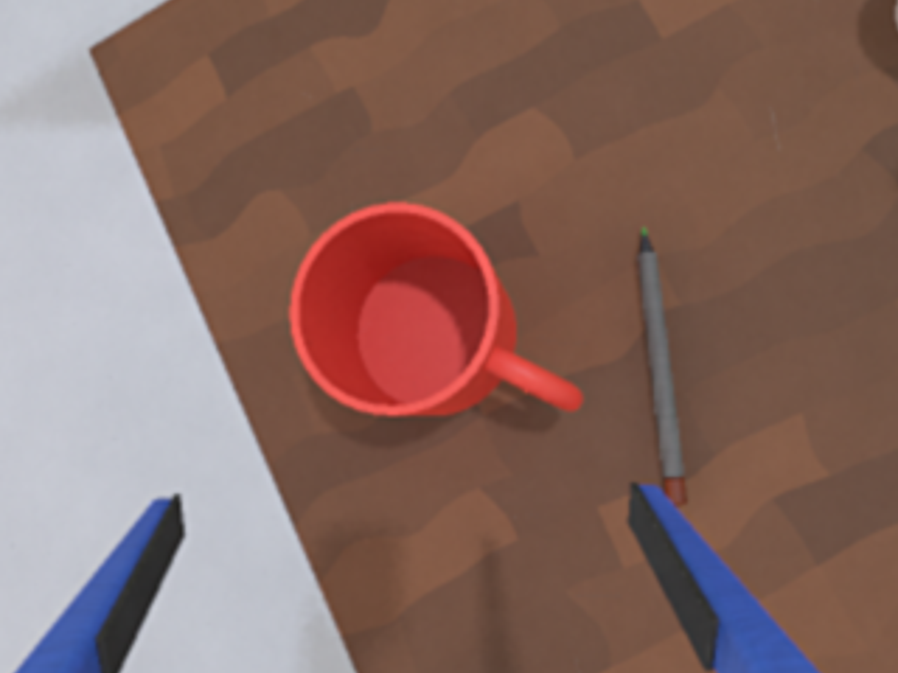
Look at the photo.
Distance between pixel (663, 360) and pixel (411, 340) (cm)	11.3
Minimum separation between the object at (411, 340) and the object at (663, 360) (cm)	4.2
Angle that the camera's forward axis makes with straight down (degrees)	11
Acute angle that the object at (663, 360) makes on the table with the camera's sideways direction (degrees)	85
